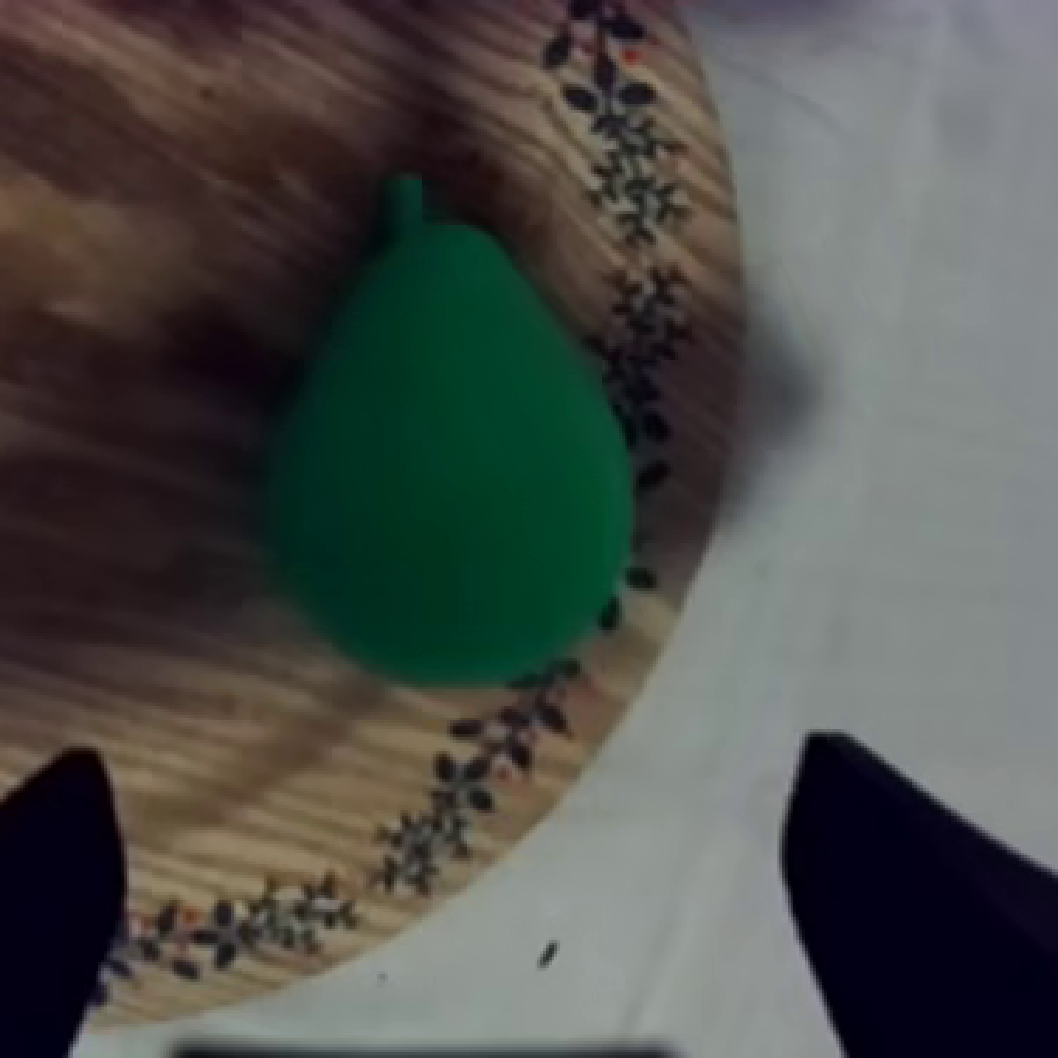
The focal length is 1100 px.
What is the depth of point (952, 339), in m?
0.24
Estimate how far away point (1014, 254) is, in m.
0.24
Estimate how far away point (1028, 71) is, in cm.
22.3
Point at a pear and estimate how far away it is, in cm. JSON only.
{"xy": [445, 465], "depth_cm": 16.9}
